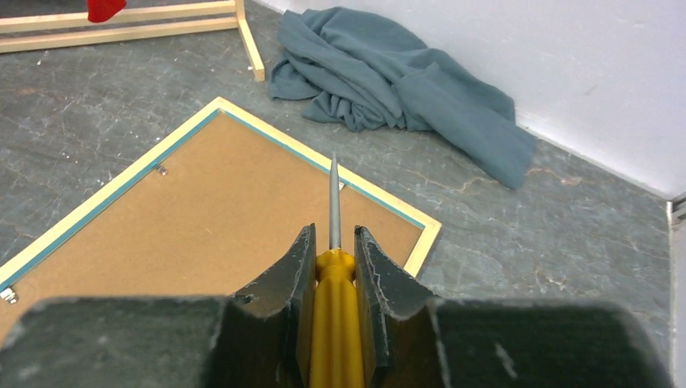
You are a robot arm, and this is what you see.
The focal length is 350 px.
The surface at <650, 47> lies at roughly 41.6 cm from the camera.
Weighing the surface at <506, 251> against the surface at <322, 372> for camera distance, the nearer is the surface at <322, 372>.
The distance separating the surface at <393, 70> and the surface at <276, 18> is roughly 27.2 cm.
